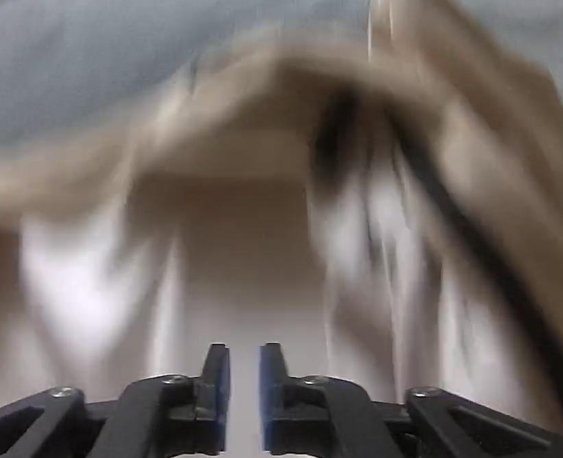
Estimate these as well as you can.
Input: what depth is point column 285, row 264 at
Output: roughly 0.252 meters
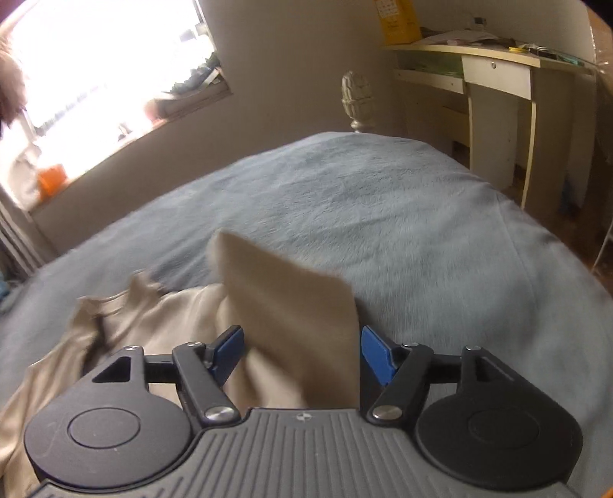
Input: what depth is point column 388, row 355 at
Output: roughly 0.097 meters
